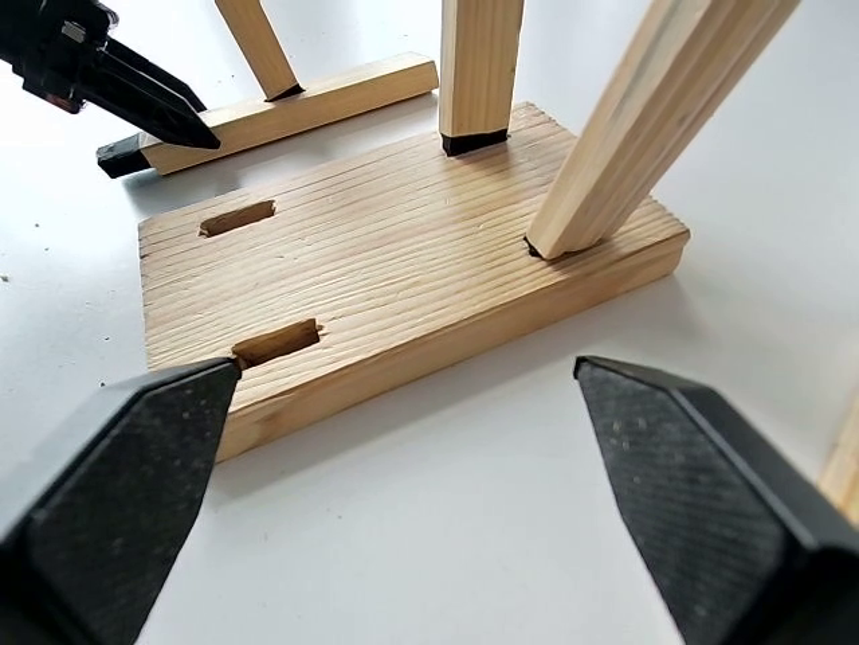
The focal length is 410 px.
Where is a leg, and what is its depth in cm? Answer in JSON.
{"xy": [478, 27], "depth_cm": 18.0}
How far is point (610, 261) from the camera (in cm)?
17.0
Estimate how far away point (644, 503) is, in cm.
7.1
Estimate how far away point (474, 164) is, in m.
0.211
